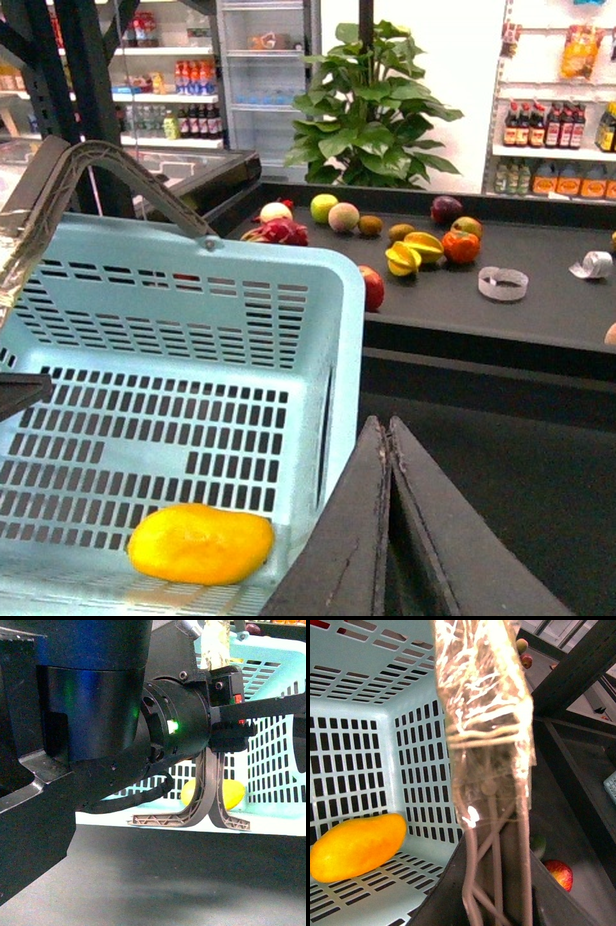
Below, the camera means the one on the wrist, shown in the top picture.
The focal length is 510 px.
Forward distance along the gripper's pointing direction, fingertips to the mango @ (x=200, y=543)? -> 8 in
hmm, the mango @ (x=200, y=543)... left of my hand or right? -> left
